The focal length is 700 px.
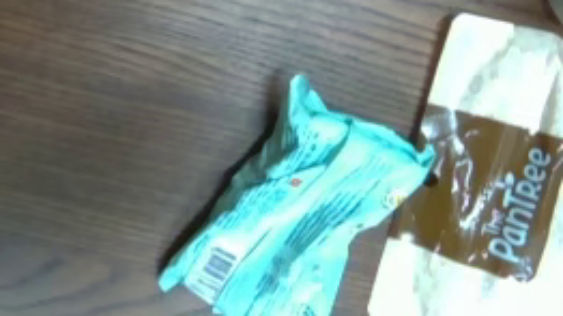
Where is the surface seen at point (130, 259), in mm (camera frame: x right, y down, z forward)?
(-75, 50, 343)

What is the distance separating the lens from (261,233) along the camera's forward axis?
32.8 cm

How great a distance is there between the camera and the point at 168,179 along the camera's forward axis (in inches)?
13.30

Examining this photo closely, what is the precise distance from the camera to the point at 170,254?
0.347 metres

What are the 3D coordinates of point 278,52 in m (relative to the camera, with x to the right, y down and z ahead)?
(-0.002, -0.050, 0.334)

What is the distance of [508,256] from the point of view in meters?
0.364

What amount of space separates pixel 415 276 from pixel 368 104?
90 mm

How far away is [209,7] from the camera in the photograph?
1.059 ft

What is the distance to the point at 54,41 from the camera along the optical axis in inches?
12.33

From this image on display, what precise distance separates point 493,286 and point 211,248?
0.140m

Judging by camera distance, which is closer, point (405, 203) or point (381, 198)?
point (381, 198)

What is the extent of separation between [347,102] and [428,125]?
0.041 m

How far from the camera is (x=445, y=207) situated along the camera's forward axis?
35.9 centimetres

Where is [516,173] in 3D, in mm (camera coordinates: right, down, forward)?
(109, 6, 356)

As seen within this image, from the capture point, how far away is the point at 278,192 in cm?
32.1

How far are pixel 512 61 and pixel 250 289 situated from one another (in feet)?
0.538

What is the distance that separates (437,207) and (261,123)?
3.73 inches

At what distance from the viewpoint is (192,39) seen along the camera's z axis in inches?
12.79

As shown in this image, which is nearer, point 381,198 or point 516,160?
point 381,198

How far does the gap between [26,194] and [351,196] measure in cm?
15.3
